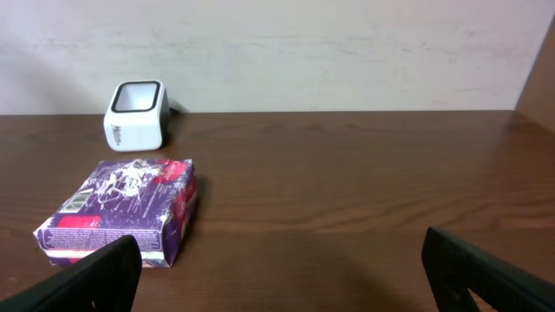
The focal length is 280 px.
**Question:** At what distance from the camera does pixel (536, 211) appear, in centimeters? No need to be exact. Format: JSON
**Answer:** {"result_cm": 34}

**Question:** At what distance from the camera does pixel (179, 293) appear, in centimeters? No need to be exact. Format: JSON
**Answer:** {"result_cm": 25}

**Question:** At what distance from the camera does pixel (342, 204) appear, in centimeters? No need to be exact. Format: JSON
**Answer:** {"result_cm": 36}

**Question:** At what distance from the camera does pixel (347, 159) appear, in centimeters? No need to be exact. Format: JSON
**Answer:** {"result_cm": 45}

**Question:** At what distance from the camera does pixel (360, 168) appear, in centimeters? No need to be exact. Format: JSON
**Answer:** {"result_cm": 43}

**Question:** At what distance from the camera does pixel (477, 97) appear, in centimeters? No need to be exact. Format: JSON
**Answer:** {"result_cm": 61}

